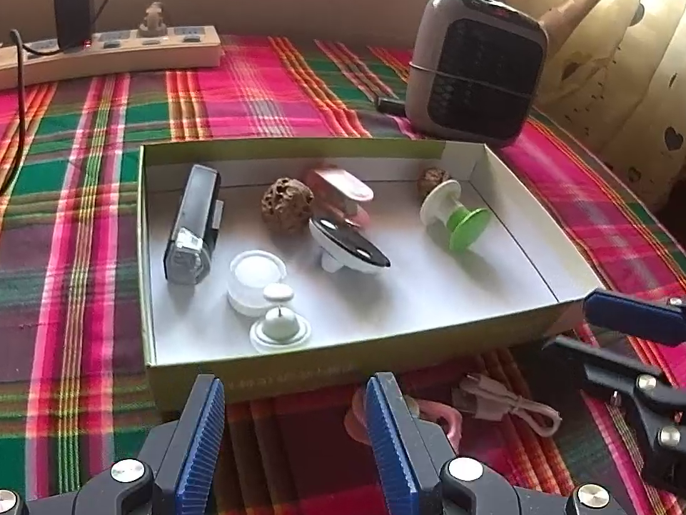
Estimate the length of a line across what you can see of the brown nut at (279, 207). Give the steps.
Real span ≈ 2.8 cm
Endpoints: (260, 207), (313, 207)
Apparent span = 313 − 260 = 53 px
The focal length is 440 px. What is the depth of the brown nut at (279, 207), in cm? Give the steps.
Distance = focal length × real span / apparent span = 440 × 2.8 / 53 = 23.2 cm
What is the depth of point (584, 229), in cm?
31.1
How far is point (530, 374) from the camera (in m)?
0.204
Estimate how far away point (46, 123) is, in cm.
30.5
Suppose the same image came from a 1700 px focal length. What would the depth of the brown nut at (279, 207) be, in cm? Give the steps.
Distance = focal length × real span / apparent span = 1700 × 2.8 / 53 = 89.8 cm
